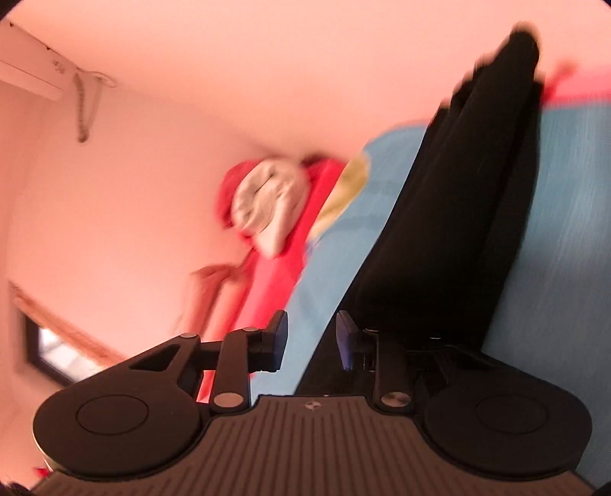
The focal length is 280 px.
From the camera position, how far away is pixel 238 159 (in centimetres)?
133.7

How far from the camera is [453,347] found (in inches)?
3.07

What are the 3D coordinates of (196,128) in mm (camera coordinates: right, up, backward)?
(-558, 604, -1263)

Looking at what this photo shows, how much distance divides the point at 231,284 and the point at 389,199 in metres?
0.837

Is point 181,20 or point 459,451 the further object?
point 181,20

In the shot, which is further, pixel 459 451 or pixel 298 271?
pixel 298 271

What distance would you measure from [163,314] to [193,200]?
656 mm

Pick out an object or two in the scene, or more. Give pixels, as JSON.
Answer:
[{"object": "air conditioner", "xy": [27, 71]}, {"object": "pants", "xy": [439, 237]}]

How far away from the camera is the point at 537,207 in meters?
0.083

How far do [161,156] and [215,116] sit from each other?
38.5 cm

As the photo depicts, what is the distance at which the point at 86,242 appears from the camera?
49.80 inches

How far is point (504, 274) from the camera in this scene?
0.280 ft

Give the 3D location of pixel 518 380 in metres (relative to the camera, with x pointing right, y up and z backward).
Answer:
(0.054, -0.033, -0.054)

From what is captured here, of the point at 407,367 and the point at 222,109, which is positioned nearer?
the point at 407,367

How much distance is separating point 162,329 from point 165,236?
545 millimetres

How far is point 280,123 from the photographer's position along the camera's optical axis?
74.8cm

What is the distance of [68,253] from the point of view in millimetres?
1251

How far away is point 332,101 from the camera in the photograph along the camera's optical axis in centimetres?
44.2
